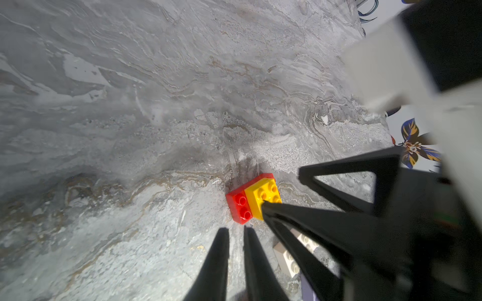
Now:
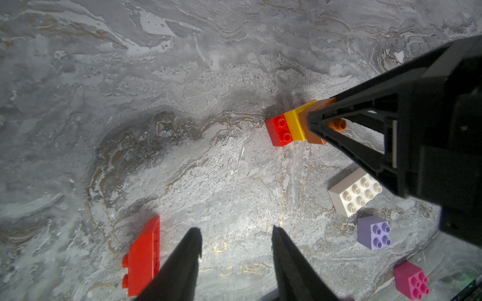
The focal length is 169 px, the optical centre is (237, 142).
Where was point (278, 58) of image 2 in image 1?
[225, 115]
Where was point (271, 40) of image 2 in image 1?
[219, 99]
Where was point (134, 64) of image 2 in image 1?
[45, 115]
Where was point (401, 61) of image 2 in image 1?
[326, 123]
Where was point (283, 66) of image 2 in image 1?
[230, 124]
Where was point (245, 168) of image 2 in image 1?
[186, 236]
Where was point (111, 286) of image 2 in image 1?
out of view
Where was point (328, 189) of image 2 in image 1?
[273, 246]
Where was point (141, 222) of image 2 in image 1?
out of view
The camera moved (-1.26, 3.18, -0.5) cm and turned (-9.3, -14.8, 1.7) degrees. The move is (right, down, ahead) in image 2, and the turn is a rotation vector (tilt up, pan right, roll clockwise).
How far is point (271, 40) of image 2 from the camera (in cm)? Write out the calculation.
Match in image 1: (219, 99)
Lens distortion: small, but non-square pixels can throw off triangulation
Depth by eye ≈ 20.7 cm
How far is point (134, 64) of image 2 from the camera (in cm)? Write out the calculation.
Match in image 1: (45, 115)
Lens distortion: small, but non-square pixels can throw off triangulation
Depth by eye ≈ 16.7 cm
